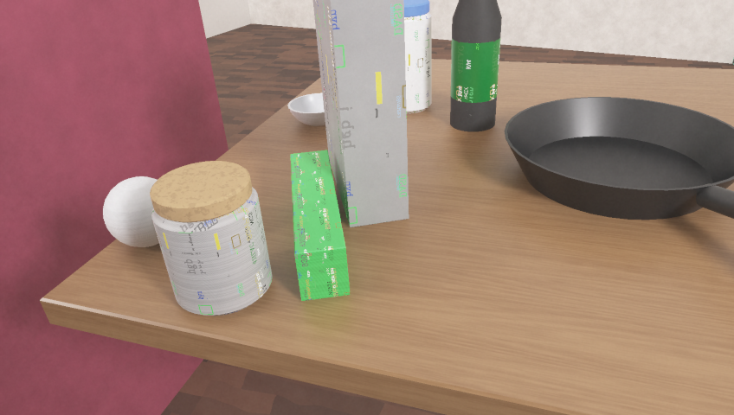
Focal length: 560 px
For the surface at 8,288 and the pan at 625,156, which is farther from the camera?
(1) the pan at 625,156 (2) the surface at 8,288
(2)
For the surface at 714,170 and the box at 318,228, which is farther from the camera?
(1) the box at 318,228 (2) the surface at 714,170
(2)
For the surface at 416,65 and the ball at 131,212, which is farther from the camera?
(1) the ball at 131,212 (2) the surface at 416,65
(2)
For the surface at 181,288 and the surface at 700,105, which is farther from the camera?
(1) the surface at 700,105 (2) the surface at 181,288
(1)
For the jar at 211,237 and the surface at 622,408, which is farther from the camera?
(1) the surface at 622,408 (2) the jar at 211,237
(2)
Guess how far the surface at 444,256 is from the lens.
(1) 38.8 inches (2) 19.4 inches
(2)
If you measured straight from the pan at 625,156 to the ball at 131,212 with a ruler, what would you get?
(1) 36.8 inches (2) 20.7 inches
(2)
